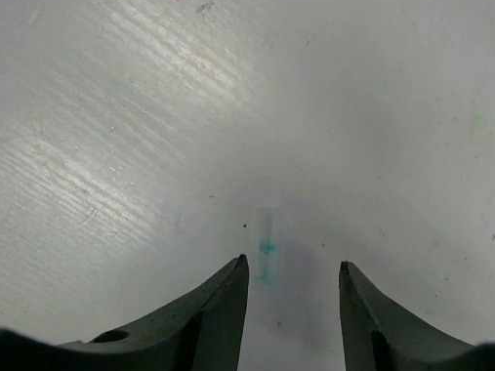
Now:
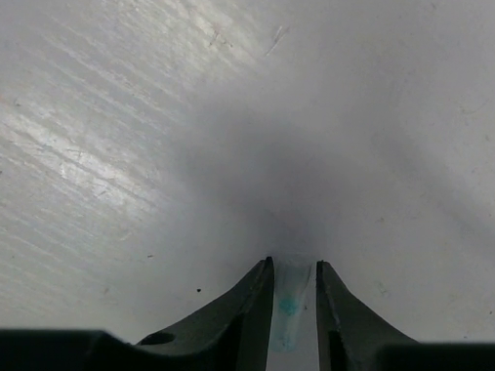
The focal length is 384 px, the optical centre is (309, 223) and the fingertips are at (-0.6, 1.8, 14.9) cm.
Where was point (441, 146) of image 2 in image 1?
[422, 124]
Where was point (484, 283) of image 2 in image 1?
[459, 234]
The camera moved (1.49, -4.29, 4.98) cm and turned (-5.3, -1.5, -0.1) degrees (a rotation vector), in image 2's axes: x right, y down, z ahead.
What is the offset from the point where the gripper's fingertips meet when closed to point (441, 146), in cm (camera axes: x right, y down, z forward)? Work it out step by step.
In image 1: (422, 124)
Lens distortion: small
Without the rotation = (422, 124) rotated by (5.3, 1.5, 0.1) degrees = (437, 84)
Disparity in y = 84 - 146 = -62 px
Pixels from centre = 84 - 223 = -139 px
Depth = (focal length * move down - pixels from centre * move ahead) / disparity = (384 * (-4.29) - (-139) * 4.98) / (-62) = (-1647.36 - (-692.22)) / (-62) = -955.14 / (-62) = 15.4 cm
Right of the camera = (x - centre x) * depth / focal length = (441 - 309) * 15.4 / 384 = 5.3 cm
Down from the camera = (y - centre y) * depth / focal length = (146 - 223) * 15.4 / 384 = -3.1 cm
Offset = (right, down, depth) - fingertips = (5.3, -3.1, 15.4) - (-0.6, 1.8, 14.9) = (5.9, -4.9, 0.5) cm
Between the fingers? no
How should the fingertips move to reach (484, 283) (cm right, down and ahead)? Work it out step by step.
In image 1: (459, 234)
Lens distortion: small
Without the rotation = (459, 234) rotated by (5.3, 1.5, 0.1) degrees = (471, 199)
Disparity in y = 199 - 283 = -84 px
Pixels from centre = 199 - 223 = -24 px
Depth = (focal length * move down - pixels from centre * move ahead) / disparity = (384 * (-4.29) - (-24) * 4.98) / (-84) = (-1647.36 - (-119.52)) / (-84) = -1527.84 / (-84) = 18.2 cm
Right of the camera = (x - centre x) * depth / focal length = (484 - 309) * 18.2 / 384 = 8.3 cm
Down from the camera = (y - centre y) * depth / focal length = (283 - 223) * 18.2 / 384 = 2.8 cm
Offset = (right, down, depth) - fingertips = (8.3, 2.8, 18.2) - (-0.6, 1.8, 14.9) = (8.9, 1.0, 3.3) cm
Between the fingers? no
